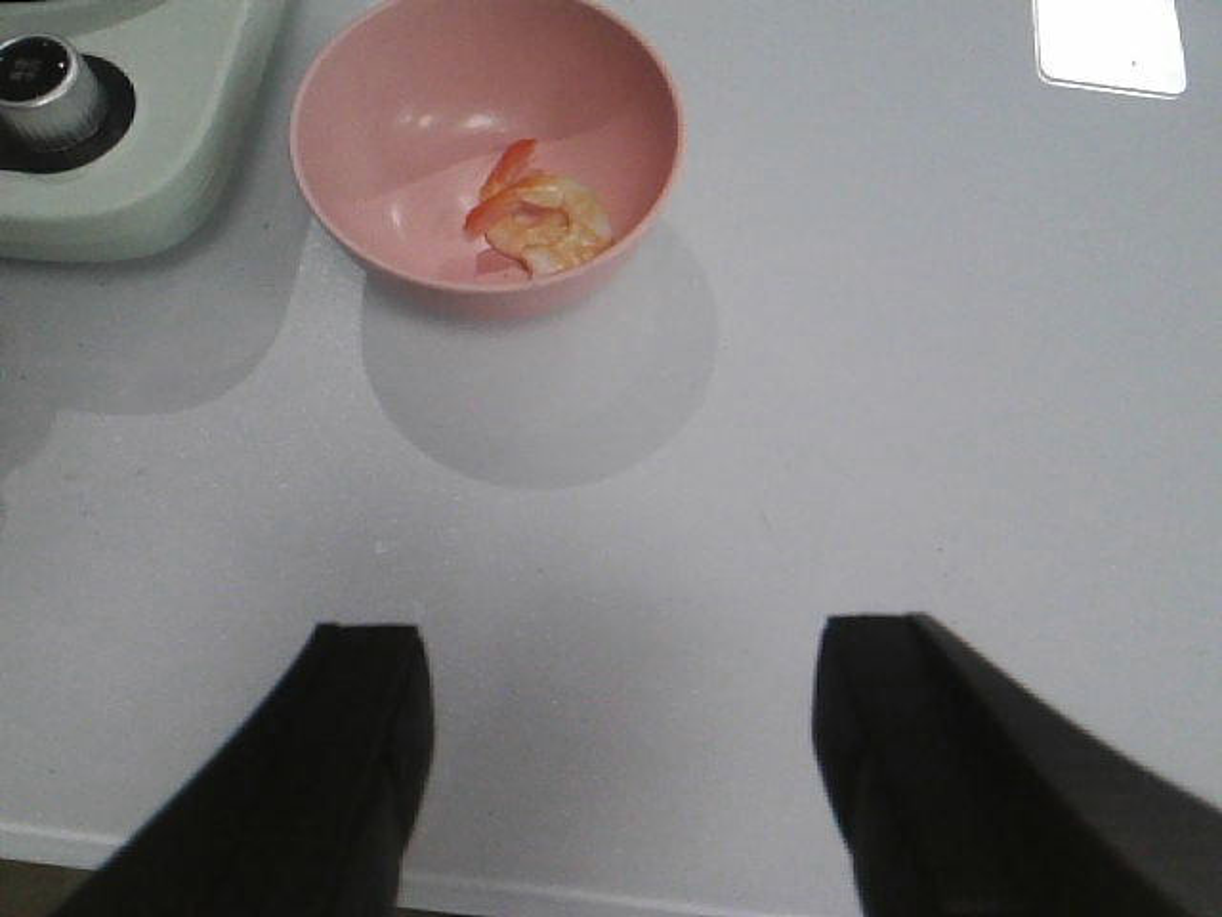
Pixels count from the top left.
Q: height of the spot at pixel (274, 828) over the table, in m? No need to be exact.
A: Around 0.23 m.
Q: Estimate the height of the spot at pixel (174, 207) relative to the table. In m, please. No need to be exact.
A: Around 0.05 m.
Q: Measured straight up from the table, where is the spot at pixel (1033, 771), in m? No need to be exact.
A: Around 0.24 m.
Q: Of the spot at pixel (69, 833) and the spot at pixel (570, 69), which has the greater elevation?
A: The spot at pixel (570, 69).
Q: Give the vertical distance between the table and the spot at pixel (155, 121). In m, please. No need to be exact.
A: Around 0.06 m.
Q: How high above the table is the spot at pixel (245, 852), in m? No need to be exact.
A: Around 0.24 m.
